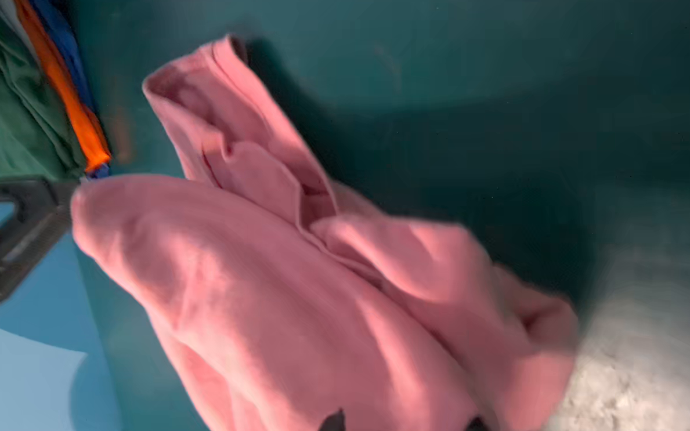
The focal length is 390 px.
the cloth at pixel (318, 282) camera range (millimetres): 128
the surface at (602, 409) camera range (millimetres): 124
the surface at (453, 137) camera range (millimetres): 143
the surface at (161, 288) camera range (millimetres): 149
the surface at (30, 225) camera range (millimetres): 223
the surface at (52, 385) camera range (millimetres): 701
